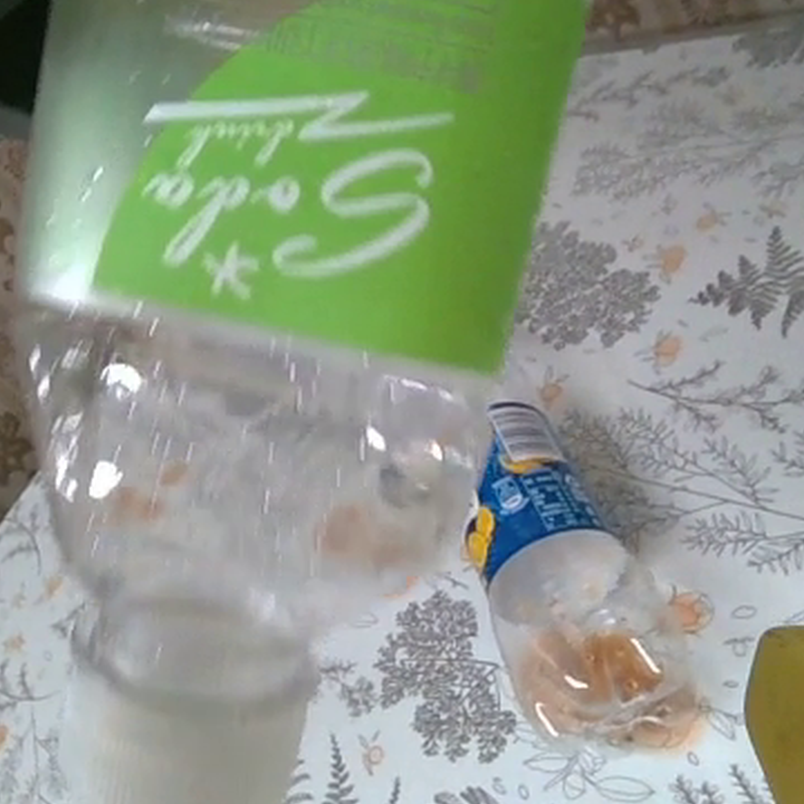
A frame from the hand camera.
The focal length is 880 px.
> Which way would a fan aimed from the blue-labelled bottle seen at [584, 621] at the white cap seen at [161, 769] push the air, left or right as seen by the camera?
left
> If this photo were turned upside down, would the blue-labelled bottle seen at [584, 621] show up to the left or right of the white cap seen at [161, 769]?
left
> Is `depth(the blue-labelled bottle seen at [584, 621]) - depth(the white cap seen at [161, 769])` negative or positive?
positive
> If the camera may only move in a straight line, which of the blue-labelled bottle seen at [584, 621] or the white cap seen at [161, 769] is the shorter trip to bump?
the white cap
